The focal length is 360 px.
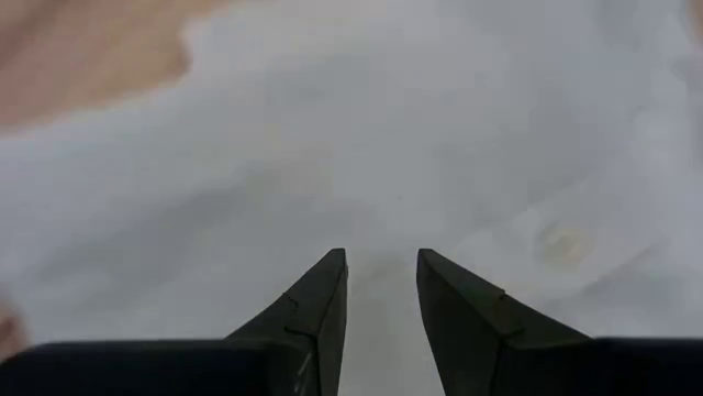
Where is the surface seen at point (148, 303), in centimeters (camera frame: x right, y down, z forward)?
(-7.9, 3.9, 13.7)

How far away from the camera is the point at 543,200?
0.683ft

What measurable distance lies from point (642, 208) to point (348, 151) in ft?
0.69

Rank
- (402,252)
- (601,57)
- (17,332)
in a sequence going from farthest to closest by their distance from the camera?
(601,57)
(402,252)
(17,332)

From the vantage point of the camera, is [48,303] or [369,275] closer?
[48,303]

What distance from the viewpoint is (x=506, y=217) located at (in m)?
0.20

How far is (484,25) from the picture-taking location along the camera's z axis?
21.0cm

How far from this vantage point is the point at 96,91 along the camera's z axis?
139 millimetres

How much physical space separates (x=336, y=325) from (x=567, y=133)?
0.21m

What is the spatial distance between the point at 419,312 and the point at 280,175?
9.3cm

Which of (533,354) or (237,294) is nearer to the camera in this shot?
(533,354)

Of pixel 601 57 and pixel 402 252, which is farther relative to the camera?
pixel 601 57

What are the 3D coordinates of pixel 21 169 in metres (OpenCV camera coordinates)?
(-0.121, -0.011, 0.128)

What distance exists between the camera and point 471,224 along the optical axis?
18.9cm

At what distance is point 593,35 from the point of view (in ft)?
0.80

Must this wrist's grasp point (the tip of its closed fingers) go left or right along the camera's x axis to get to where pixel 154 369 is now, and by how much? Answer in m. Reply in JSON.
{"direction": "left", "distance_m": 0.030}

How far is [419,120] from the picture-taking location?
0.19m

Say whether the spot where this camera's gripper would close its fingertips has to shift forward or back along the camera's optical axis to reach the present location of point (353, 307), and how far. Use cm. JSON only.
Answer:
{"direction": "forward", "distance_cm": 5.4}

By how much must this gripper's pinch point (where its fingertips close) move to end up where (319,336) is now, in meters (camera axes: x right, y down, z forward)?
(-0.016, 0.003, -0.053)

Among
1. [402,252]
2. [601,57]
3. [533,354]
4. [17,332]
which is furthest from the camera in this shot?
[601,57]

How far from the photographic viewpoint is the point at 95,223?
5.26 inches

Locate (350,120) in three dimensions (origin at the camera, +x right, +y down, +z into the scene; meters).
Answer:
(-0.002, -0.039, 0.173)

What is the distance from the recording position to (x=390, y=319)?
168 mm

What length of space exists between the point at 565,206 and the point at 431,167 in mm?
95

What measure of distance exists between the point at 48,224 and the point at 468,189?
0.606 ft

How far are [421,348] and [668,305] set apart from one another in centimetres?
18.8

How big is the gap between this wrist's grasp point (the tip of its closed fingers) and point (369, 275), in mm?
60
